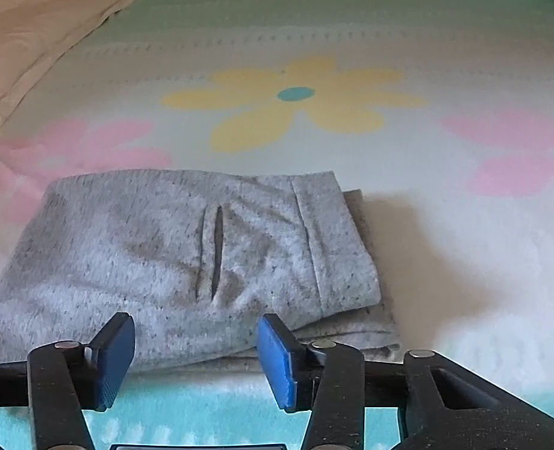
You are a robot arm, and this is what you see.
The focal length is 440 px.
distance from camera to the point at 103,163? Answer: Roughly 0.538 m from the viewpoint.
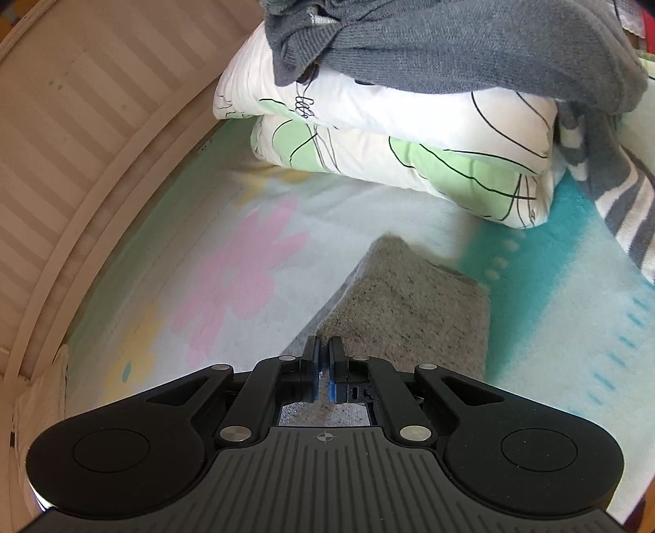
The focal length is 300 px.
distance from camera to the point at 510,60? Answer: Roughly 0.105 m from the viewpoint.
